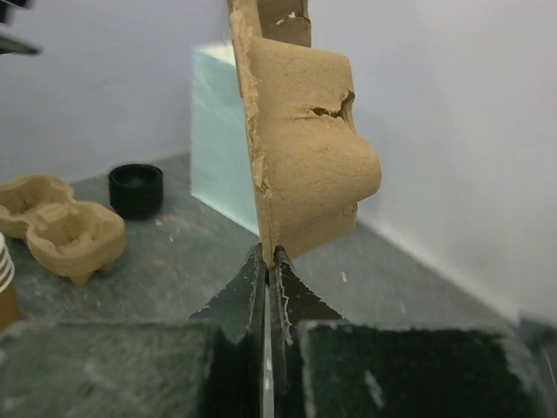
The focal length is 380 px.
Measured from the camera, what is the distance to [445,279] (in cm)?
64.5

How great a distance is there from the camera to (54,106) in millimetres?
677

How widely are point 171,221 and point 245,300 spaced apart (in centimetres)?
58.8

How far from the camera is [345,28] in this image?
2.205 ft

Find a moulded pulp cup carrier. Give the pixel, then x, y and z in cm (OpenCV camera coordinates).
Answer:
[302, 131], at (0.9, -2.8, 13.6)

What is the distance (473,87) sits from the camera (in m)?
0.558

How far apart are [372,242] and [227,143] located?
31.7 cm

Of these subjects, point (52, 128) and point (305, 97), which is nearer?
point (305, 97)

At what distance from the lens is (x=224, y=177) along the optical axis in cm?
65.0

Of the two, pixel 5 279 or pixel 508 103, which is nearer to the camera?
pixel 5 279

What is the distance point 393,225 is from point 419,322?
213mm

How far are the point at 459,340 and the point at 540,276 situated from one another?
0.664m

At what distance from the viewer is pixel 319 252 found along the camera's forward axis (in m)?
0.647

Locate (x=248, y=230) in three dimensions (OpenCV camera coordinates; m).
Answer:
(-0.053, 0.038, 0.665)

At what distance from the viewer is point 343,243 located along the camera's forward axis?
0.678 metres

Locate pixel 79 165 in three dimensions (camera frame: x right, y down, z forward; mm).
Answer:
(-412, -89, 768)

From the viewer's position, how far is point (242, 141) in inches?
23.35
